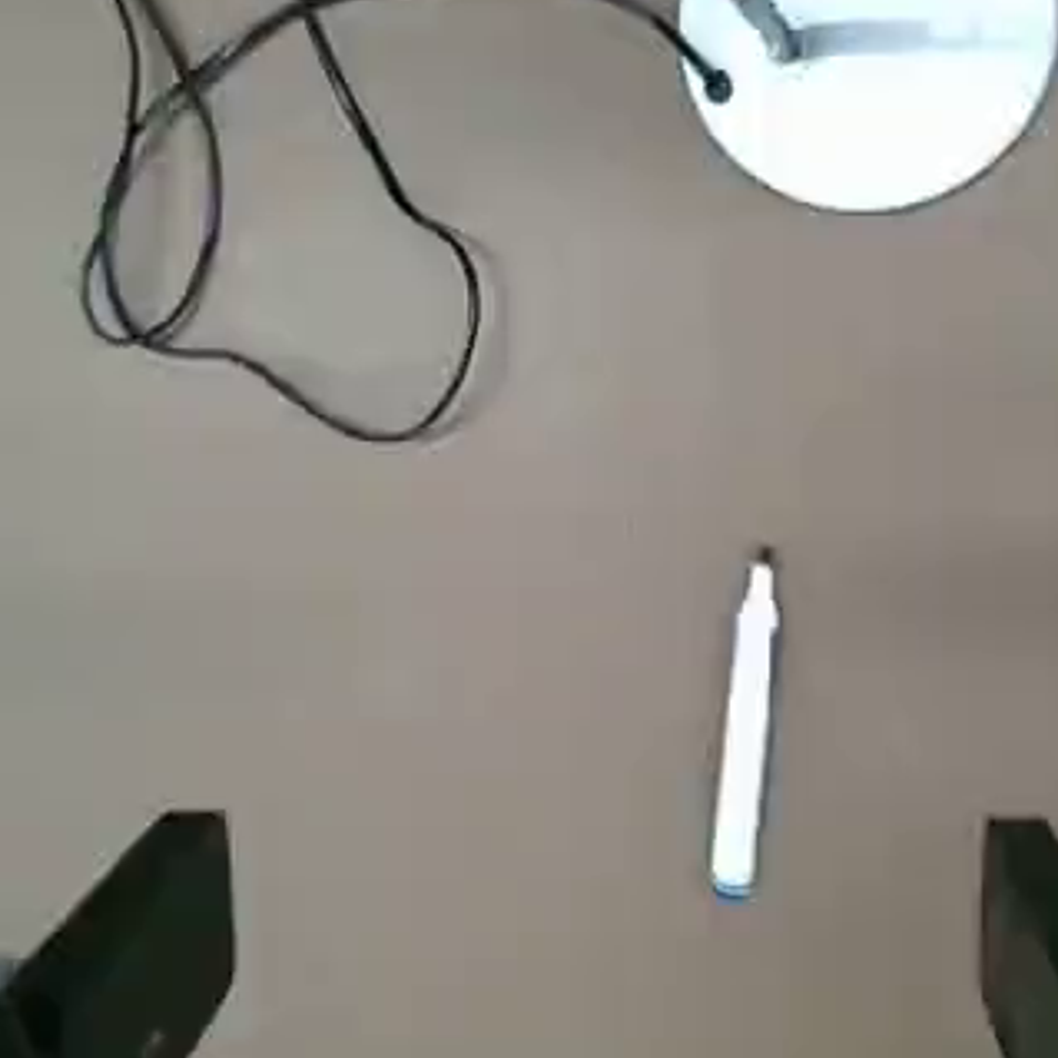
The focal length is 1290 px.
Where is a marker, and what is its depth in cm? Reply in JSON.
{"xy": [744, 724], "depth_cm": 49.8}
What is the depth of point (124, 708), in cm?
53.2
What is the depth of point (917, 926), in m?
0.500
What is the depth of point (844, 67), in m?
0.475
